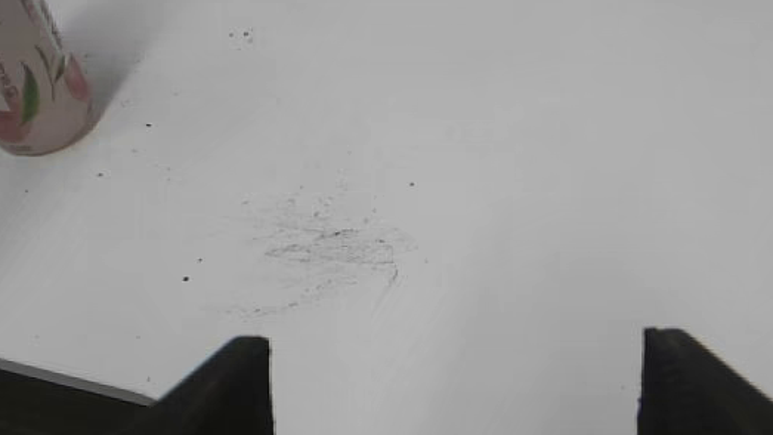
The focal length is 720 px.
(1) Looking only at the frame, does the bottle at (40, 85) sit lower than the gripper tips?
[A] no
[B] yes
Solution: [A] no
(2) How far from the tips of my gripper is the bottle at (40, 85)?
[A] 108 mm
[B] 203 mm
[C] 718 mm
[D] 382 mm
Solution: [D] 382 mm
